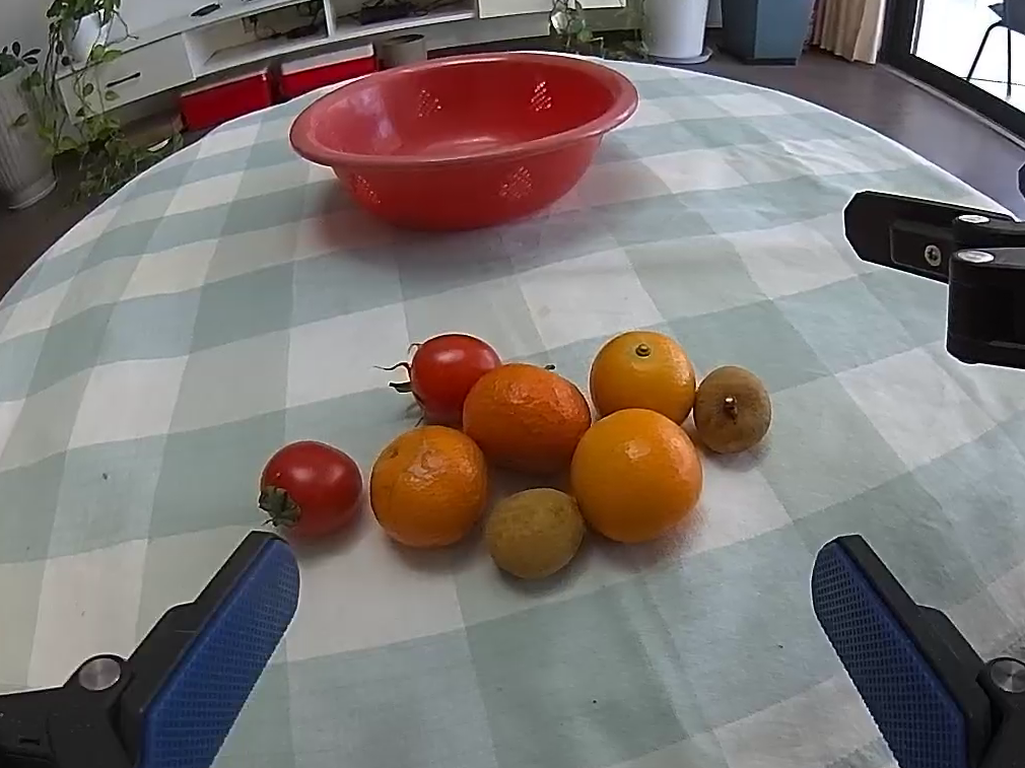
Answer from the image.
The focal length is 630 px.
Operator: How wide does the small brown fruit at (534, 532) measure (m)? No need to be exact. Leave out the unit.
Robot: 0.03
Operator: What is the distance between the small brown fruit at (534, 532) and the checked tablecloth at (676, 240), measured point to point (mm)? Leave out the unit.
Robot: 188
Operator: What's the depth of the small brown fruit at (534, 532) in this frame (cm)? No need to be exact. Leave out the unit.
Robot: 16
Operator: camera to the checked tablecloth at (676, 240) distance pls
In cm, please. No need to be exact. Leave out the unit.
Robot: 30
